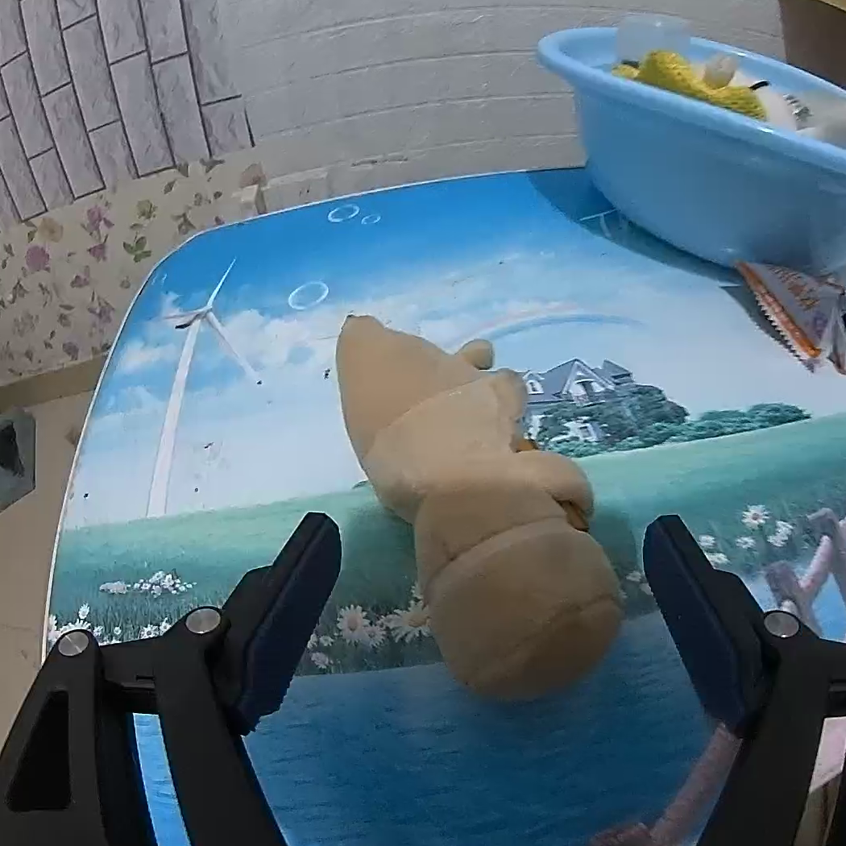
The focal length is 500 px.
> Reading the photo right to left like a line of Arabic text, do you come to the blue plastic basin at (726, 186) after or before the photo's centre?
Before.
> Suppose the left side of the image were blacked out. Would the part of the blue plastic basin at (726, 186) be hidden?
No.
